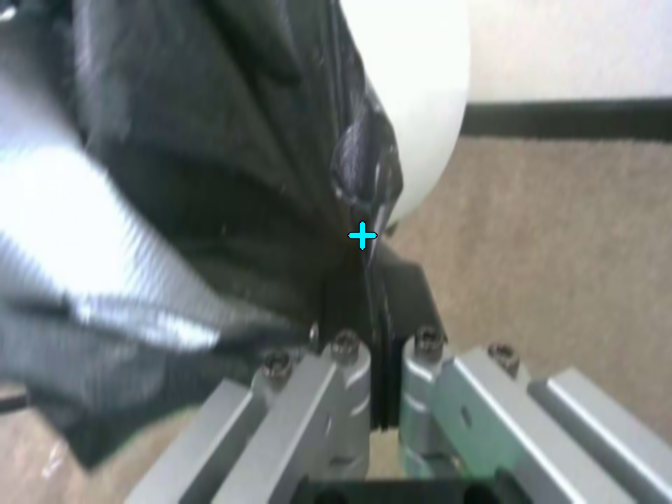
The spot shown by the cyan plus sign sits 134 mm from the camera.
